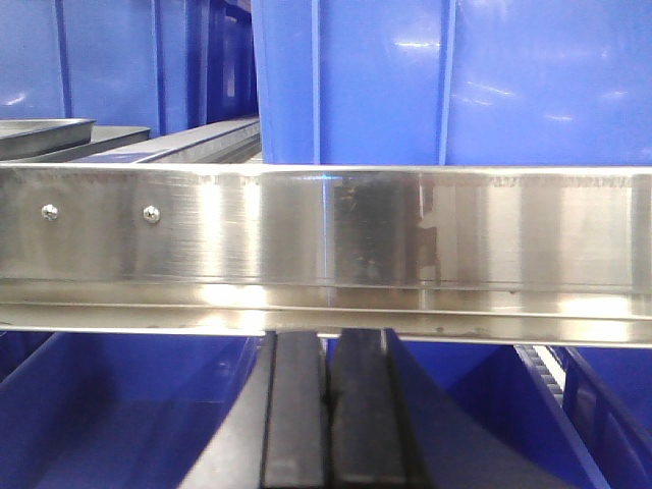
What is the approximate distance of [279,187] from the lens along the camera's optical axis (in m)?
0.255

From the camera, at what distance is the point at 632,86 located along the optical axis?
25.7cm

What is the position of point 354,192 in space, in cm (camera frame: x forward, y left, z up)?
(25.2, -1.4, 1.8)

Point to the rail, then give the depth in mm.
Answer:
(326, 239), 261 mm

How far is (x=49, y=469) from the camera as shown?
79.3 centimetres

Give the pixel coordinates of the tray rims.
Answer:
(46, 133)

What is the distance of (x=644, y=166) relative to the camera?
25.3cm

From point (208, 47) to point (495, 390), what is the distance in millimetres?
741

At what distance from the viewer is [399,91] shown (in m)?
0.263

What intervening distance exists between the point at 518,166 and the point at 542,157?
0.029 metres

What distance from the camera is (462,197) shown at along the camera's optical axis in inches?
9.94

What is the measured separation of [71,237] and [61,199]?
0.021 m

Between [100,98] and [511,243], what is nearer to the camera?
[511,243]

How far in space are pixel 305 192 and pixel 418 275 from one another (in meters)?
0.074

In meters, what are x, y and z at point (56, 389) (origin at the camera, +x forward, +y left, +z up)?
(0.847, 0.447, -0.270)

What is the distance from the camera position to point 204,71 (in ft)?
1.922

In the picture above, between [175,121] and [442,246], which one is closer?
[442,246]

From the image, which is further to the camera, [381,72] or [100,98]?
[100,98]

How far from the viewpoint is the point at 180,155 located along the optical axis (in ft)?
1.273
